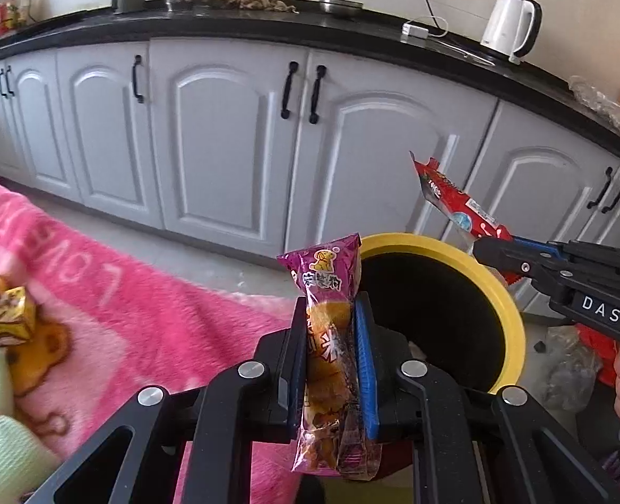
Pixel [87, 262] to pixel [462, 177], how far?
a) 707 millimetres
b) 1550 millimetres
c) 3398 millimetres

a

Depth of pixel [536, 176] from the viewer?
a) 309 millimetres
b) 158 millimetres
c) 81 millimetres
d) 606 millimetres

d

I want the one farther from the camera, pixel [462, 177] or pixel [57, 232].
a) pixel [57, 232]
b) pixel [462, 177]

b

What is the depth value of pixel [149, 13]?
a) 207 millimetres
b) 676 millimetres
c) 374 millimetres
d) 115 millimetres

b

